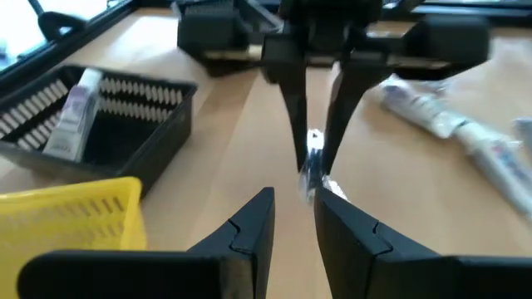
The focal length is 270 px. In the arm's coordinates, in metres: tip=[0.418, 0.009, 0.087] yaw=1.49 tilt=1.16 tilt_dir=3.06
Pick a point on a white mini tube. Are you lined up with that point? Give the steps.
White mini tube: at (490, 153)
Spot straight below the gripper: (283, 285)
Gap right in the picture ~ 0.182 m
Gap up in the picture ~ 0.101 m
Picture right, in the arm's axes = (cos(yaw), sin(yaw)) = (cos(1.49), sin(1.49)) = (0.081, 0.997)
Picture up, in the arm's axes = (-sin(yaw), cos(yaw)) = (-0.997, 0.081)
Move = gap right * picture right + gap up * picture up = 0.182 * (0.081, 0.997) + 0.101 * (-0.997, 0.081) = (-0.086, 0.190) m
New position = tip + move = (0.418, 0.009) + (-0.086, 0.190) = (0.332, 0.199) m
Length of the move = sqrt((-0.086)**2 + 0.190**2) = 0.209 m
Lined up (within 0.02 m)? 0.209 >= 0.02, so no
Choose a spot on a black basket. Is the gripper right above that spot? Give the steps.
Black basket: at (139, 134)
Spot straight below the gripper: (283, 285)
Gap right in the picture ~ -0.142 m
Gap up in the picture ~ 0.145 m
Picture right, in the arm's axes = (cos(yaw), sin(yaw)) = (cos(1.49), sin(1.49)) = (0.081, 0.997)
Picture up, in the arm's axes = (-sin(yaw), cos(yaw)) = (-0.997, 0.081)
Move = gap right * picture right + gap up * picture up = -0.142 * (0.081, 0.997) + 0.145 * (-0.997, 0.081) = (-0.156, -0.130) m
New position = tip + move = (0.418, 0.009) + (-0.156, -0.130) = (0.262, -0.121) m
Length of the move = sqrt((-0.156)**2 + (-0.130)**2) = 0.203 m
Lined up (within 0.02 m)? 0.203 >= 0.02, so no
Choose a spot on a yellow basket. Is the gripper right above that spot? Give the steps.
Yellow basket: at (80, 216)
Spot straight below the gripper: (283, 285)
Gap right in the picture ~ -0.130 m
Gap up in the picture ~ 0.029 m
Picture right, in the arm's axes = (cos(yaw), sin(yaw)) = (cos(1.49), sin(1.49)) = (0.081, 0.997)
Picture up, in the arm's axes = (-sin(yaw), cos(yaw)) = (-0.997, 0.081)
Move = gap right * picture right + gap up * picture up = -0.130 * (0.081, 0.997) + 0.029 * (-0.997, 0.081) = (-0.039, -0.127) m
New position = tip + move = (0.418, 0.009) + (-0.039, -0.127) = (0.379, -0.118) m
Length of the move = sqrt((-0.039)**2 + (-0.127)**2) = 0.133 m
Lined up (within 0.02 m)? 0.133 >= 0.02, so no
